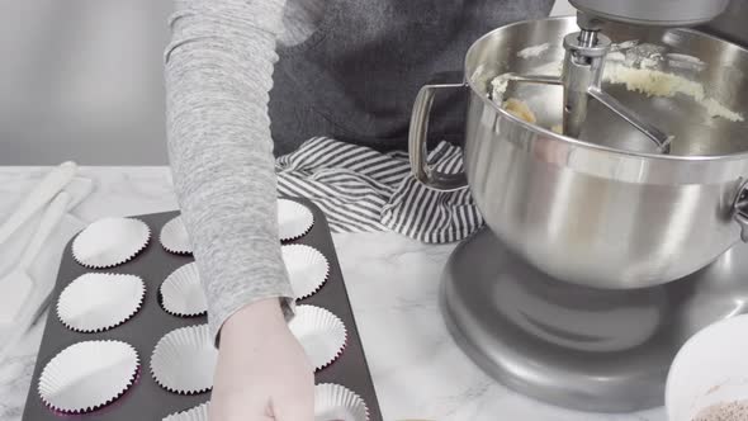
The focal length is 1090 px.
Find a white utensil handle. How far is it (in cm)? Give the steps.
Pixel: (45, 228)
Edge pixels: (20, 269), (66, 192)
Span in the image = √((66 - 20)² + (269 - 192)²) = 90 px
True span ≈ 8.4 cm
Distance = focal length × true span / span in the image = 1090 × 8.4 / 90 = 101.7 cm
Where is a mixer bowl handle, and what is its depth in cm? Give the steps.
Pixel: (420, 143)
Edge pixels: (424, 85), (435, 189)
Span in the image = √((435 - 424)² + (189 - 85)²) = 105 px
True span ≈ 8.6 cm
Distance = focal length × true span / span in the image = 1090 × 8.6 / 105 = 89.3 cm
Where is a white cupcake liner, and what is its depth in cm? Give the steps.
Pixel: (88, 375)
Edge pixels: (39, 395), (137, 356)
Span in the image = √((137 - 39)² + (395 - 356)²) = 105 px
True span ≈ 8.2 cm
Distance = focal length × true span / span in the image = 1090 × 8.2 / 105 = 85.1 cm
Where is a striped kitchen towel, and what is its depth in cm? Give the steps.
Pixel: (377, 190)
Edge pixels: (275, 165), (481, 218)
Span in the image = √((481 - 275)² + (218 - 165)²) = 213 px
True span ≈ 20.5 cm
Distance = focal length × true span / span in the image = 1090 × 20.5 / 213 = 104.9 cm
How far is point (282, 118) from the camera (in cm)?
124.6
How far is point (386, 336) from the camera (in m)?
0.92
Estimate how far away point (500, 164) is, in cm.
81.7
